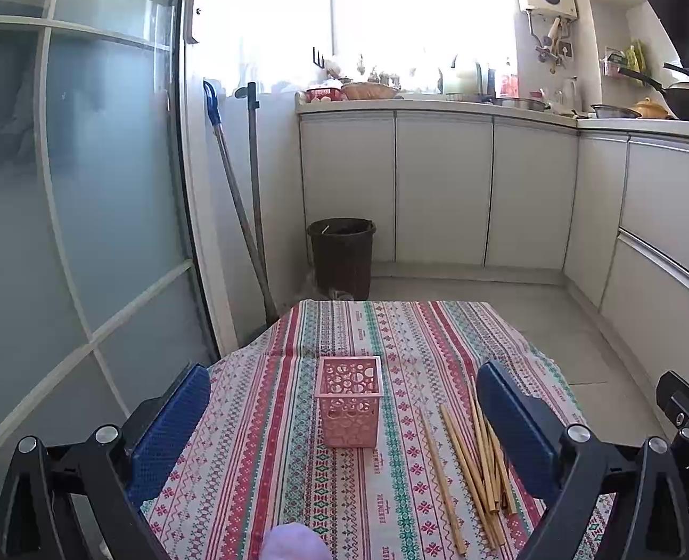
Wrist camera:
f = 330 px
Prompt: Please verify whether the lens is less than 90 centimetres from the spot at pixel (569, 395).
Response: yes

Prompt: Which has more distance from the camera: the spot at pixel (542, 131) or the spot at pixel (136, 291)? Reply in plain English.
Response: Of the spot at pixel (136, 291) and the spot at pixel (542, 131), the one with the larger depth is the spot at pixel (542, 131).

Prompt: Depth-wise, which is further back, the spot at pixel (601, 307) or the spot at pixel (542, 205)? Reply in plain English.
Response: Of the spot at pixel (601, 307) and the spot at pixel (542, 205), the more remote from the camera is the spot at pixel (542, 205).

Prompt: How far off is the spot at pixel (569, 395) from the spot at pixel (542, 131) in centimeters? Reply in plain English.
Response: The distance from the spot at pixel (542, 131) to the spot at pixel (569, 395) is 110.7 centimetres.

